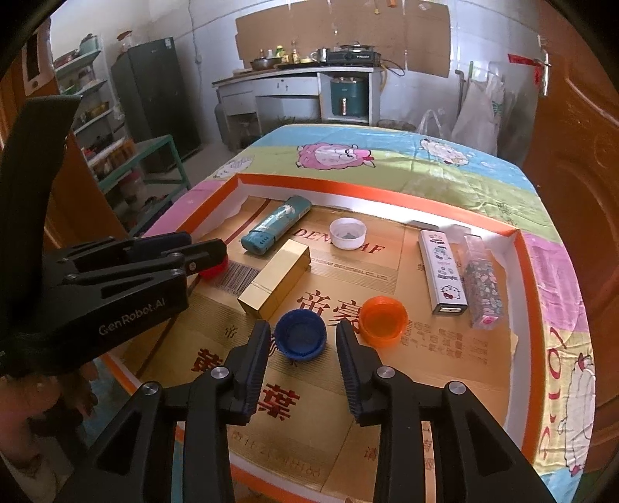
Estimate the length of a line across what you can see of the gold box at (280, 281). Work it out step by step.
True size ≈ 2.4 cm
Edge pixels: (263, 267), (290, 290)
Size in the image = √((290 − 263)² + (290 − 267)²) = 35 px
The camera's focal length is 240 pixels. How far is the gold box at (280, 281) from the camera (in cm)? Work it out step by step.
Distance = focal length × true size / size in the image = 240 × 2.4 / 35 = 16.5 cm
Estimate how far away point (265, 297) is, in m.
0.146
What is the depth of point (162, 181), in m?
1.562
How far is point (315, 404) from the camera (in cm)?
12.0
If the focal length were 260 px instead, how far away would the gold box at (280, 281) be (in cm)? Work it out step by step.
Distance = focal length × true size / size in the image = 260 × 2.4 / 35 = 17.8 cm
